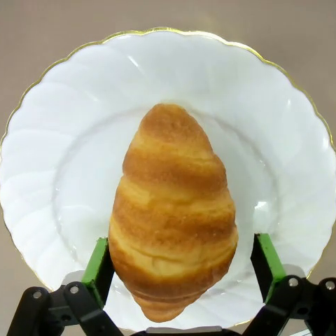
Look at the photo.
To fit around the bread at (171, 209), the fingers should spread 2.3 inches.
